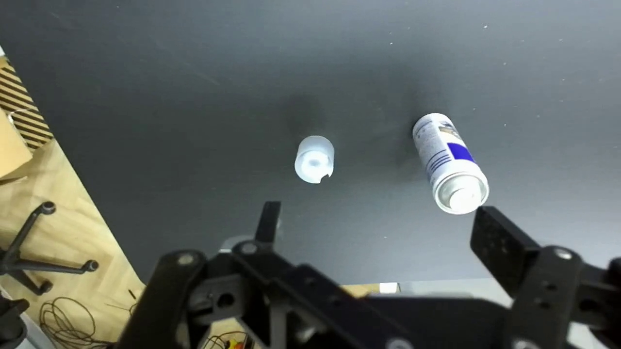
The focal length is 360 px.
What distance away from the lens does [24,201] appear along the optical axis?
66.92 inches

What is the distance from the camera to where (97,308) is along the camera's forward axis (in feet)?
6.903

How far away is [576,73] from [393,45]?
10.07 inches

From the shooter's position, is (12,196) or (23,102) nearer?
(23,102)

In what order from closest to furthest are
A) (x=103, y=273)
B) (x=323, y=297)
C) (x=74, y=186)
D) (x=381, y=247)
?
1. (x=323, y=297)
2. (x=381, y=247)
3. (x=74, y=186)
4. (x=103, y=273)

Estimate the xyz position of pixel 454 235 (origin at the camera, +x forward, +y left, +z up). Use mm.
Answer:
(665, -266, -111)

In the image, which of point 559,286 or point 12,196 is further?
point 12,196

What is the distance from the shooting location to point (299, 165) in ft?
1.793

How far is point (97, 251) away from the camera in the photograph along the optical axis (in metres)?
1.847

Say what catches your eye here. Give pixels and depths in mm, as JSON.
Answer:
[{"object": "black tabletop", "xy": [170, 97], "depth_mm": 557}]

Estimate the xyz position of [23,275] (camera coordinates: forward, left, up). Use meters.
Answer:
(1.900, 1.543, -0.528)

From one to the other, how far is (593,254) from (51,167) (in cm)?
193.3

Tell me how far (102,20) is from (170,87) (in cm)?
12.3

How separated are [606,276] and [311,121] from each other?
0.474 meters

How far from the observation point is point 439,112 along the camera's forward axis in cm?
53.6

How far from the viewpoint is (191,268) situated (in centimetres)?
10.2

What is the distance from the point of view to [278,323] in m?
0.097

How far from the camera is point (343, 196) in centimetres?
63.4
